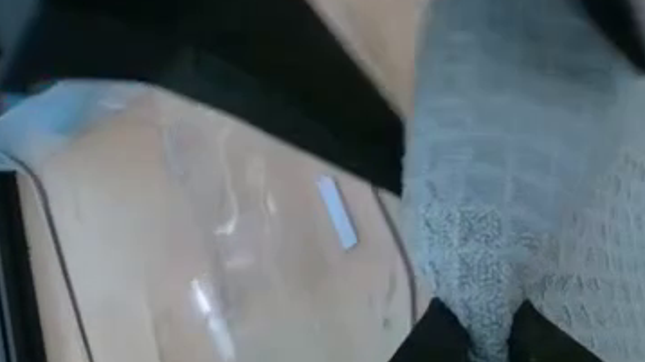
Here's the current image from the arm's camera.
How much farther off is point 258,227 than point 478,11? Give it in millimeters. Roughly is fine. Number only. 225
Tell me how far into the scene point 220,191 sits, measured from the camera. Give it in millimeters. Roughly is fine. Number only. 356
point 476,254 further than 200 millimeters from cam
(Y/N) N
